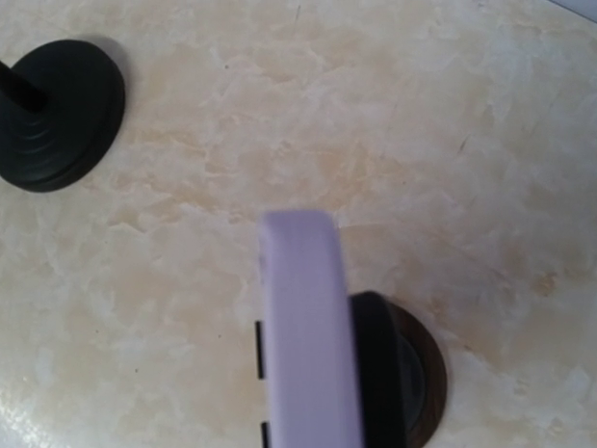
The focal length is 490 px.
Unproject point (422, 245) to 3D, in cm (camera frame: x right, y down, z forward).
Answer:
(6.7, 1.2, 26.3)

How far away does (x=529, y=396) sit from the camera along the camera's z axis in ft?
0.775

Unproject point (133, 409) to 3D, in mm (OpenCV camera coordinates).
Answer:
(-96, 108, 268)

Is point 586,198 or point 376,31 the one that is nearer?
point 586,198

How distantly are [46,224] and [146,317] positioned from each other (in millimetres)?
99

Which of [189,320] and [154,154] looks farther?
[154,154]

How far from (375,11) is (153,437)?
0.966 ft

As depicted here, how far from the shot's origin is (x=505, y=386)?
24.0cm

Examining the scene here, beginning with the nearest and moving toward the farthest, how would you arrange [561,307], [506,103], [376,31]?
[561,307] < [506,103] < [376,31]

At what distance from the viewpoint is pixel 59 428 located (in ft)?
0.895

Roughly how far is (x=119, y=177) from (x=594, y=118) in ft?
0.967

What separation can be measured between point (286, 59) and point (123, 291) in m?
0.176

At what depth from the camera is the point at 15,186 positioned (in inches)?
12.23

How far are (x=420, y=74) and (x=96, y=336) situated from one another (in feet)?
0.828

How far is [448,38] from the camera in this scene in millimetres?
288

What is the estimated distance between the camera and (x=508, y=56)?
279mm

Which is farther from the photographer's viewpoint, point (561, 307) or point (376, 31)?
point (376, 31)

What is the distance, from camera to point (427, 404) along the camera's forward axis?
0.775 ft

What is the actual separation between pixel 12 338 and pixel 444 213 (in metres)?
0.282

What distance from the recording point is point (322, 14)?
30.6cm

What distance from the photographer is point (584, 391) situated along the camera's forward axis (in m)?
0.231

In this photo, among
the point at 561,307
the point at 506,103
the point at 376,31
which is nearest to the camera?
the point at 561,307

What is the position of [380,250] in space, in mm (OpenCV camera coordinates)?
(45, 15, 266)
